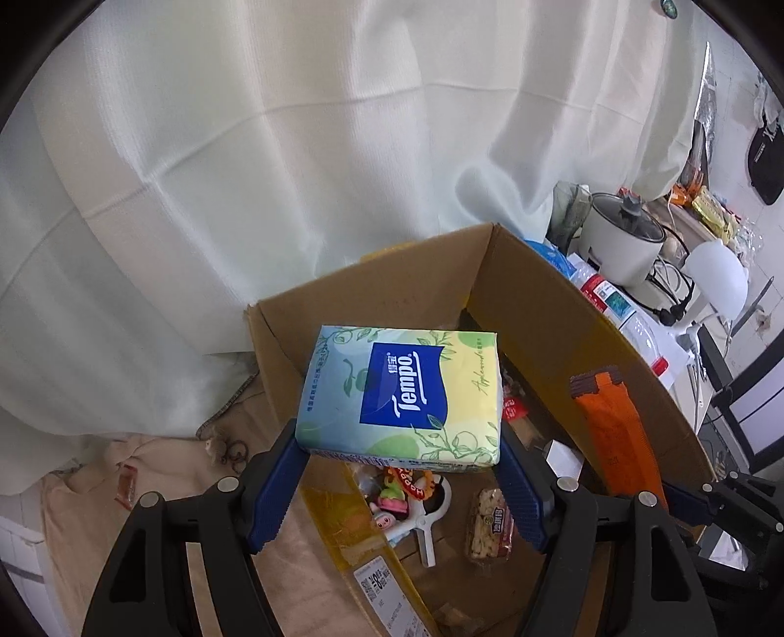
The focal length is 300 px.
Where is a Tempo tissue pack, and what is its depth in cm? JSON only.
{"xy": [409, 399], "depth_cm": 10.0}
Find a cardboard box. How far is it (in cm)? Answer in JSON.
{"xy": [480, 270], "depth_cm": 30.7}
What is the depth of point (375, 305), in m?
0.25
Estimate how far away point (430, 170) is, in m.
0.27
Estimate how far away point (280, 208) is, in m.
0.22
